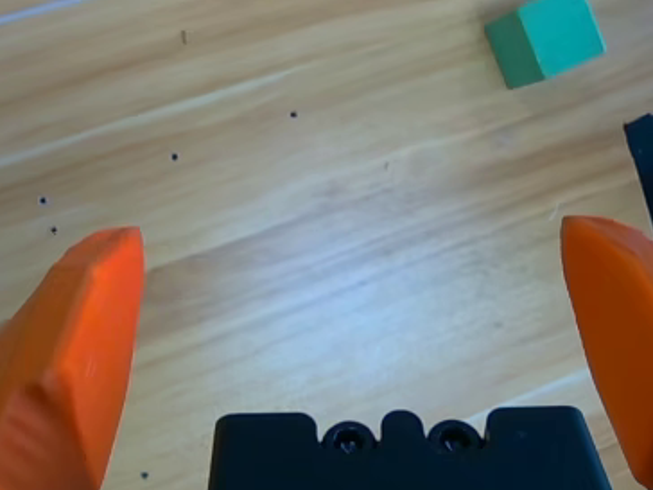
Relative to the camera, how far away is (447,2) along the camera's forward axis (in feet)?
1.284

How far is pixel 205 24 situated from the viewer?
14.30 inches

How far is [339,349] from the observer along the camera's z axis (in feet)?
1.287

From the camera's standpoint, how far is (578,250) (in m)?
0.127

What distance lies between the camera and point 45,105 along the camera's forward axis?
34.9 cm

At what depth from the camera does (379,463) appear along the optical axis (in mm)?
76

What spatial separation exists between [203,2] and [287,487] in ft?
1.088

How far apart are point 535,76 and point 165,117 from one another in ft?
0.641

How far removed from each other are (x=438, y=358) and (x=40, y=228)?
8.91 inches

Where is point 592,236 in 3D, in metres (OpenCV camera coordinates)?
(0.045, -0.002, 0.122)

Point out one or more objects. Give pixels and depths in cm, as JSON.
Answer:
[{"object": "green cube", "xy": [546, 38], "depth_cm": 36.2}]

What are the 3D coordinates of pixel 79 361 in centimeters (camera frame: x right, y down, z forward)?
(-3.5, 1.6, 10.0)

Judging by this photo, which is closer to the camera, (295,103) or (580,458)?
(580,458)

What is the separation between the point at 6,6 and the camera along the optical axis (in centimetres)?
34.1

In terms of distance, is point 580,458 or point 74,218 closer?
point 580,458

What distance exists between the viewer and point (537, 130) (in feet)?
1.341

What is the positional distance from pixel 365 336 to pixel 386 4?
184 millimetres

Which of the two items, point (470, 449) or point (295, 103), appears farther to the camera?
point (295, 103)
